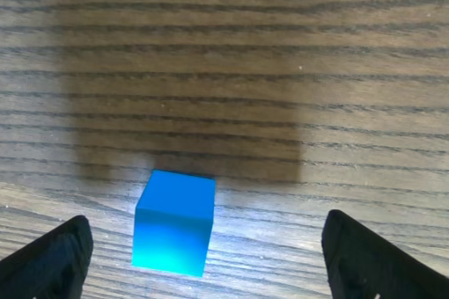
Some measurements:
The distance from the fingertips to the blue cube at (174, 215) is 1 cm.
